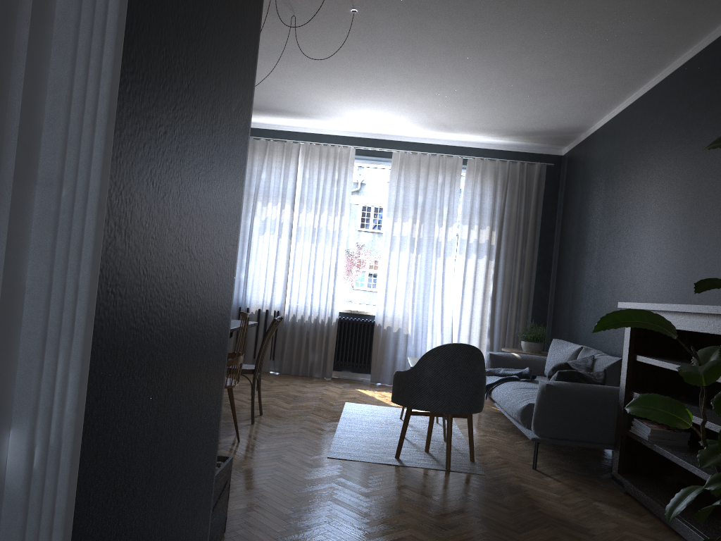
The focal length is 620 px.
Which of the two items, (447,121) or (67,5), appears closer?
(67,5)

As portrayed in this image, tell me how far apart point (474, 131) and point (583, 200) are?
1.43 meters

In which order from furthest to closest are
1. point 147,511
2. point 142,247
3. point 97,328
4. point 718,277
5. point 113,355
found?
point 718,277 → point 147,511 → point 142,247 → point 113,355 → point 97,328

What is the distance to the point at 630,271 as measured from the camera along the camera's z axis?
514 centimetres

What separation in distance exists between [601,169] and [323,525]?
4.68m

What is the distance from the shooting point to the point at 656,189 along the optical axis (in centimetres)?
479

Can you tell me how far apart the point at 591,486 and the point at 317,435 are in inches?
73.5

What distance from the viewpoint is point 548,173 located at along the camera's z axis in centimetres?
755

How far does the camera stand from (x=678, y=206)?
4397 mm

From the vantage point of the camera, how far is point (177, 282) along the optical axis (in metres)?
1.48

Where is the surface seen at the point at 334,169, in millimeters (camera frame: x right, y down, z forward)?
(-314, -1320, 7424)

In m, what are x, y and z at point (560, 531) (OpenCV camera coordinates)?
(0.98, 1.23, 3.06)

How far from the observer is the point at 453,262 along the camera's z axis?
24.3ft

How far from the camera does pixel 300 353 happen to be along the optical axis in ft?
24.4

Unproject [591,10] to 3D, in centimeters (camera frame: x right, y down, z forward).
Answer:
(148, -172, 399)

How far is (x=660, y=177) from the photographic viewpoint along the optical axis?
4.74 meters

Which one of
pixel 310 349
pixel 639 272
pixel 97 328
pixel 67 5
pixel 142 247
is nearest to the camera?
pixel 67 5

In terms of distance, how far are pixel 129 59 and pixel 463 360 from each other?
3.15 meters

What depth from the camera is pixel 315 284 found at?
741 cm

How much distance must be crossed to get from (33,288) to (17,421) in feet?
0.60

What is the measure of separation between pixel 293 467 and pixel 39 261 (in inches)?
120

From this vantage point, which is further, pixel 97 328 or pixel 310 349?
pixel 310 349

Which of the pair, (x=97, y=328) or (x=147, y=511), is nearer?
(x=97, y=328)
